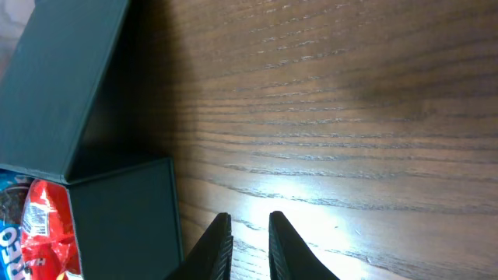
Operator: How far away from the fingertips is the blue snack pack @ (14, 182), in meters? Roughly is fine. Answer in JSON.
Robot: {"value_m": 0.26}
